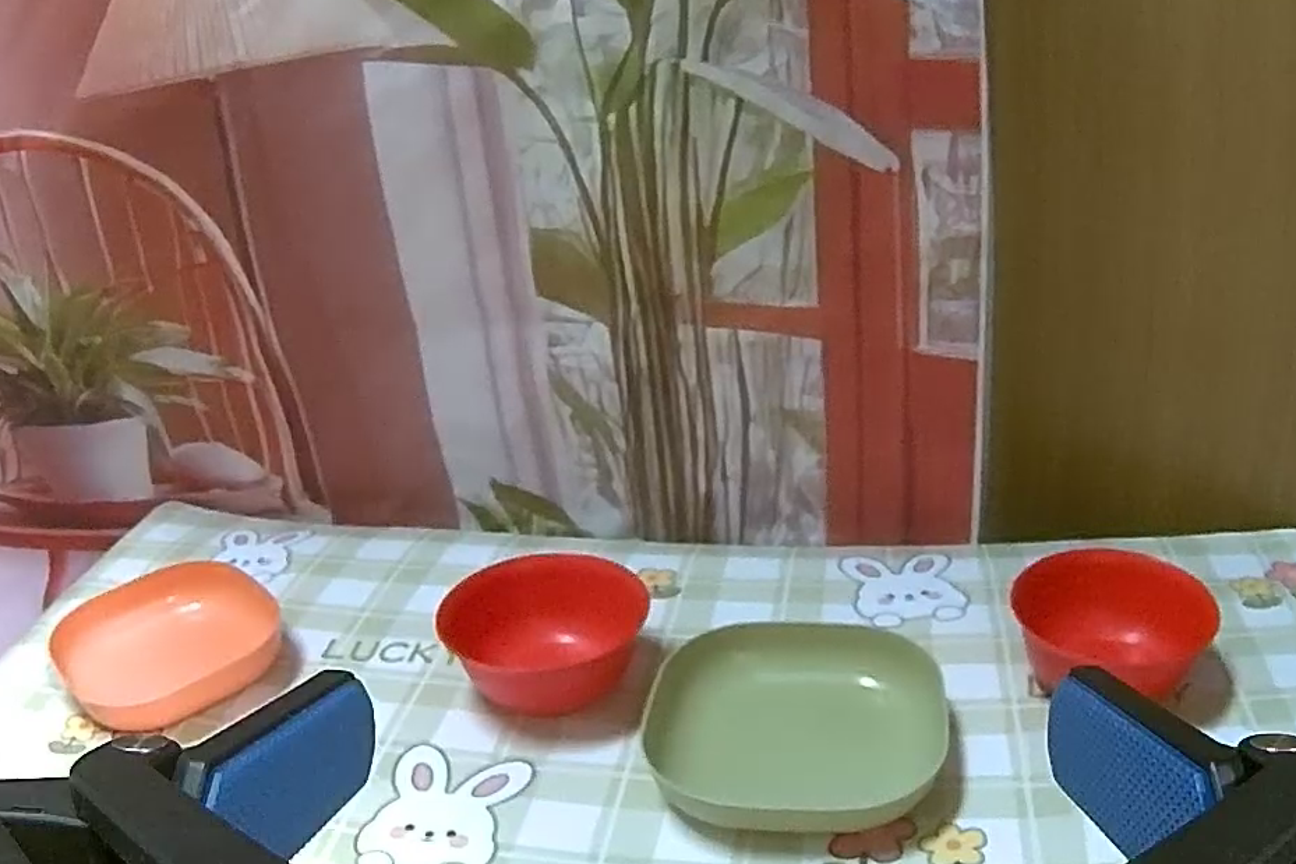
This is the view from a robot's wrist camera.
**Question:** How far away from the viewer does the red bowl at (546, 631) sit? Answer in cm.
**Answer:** Roughly 58.5 centimeters.

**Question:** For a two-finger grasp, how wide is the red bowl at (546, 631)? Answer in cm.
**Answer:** Roughly 10.8 centimeters.

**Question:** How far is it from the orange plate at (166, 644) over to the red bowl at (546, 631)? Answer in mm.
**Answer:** Roughly 251 millimeters.

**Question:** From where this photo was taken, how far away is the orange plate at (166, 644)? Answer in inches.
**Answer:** Maybe 23.3 inches.

